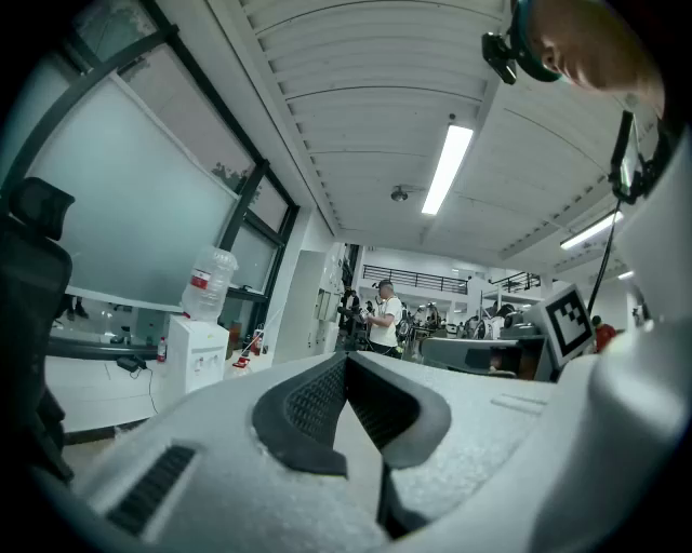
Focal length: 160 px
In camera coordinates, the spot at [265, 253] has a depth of two hundred eight centimetres.
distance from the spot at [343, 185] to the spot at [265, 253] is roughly one hundred fifty-two centimetres
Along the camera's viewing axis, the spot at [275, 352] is one hundred ninety-one centimetres out.
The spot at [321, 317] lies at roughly two hundred twenty-two centimetres from the camera.
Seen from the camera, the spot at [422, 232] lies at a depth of three hundred four centimetres.
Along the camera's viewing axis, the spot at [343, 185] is two hundred thirty-three centimetres out.
